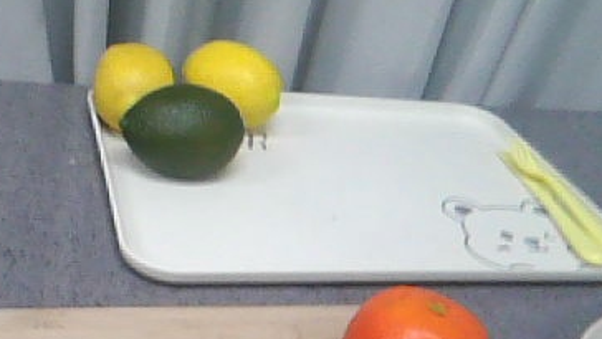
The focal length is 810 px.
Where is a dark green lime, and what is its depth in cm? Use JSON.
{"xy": [182, 129], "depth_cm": 53.8}
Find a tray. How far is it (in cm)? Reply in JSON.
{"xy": [363, 190], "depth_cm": 60.8}
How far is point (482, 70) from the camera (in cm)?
78.3
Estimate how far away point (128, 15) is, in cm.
69.5
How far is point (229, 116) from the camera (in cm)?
55.2
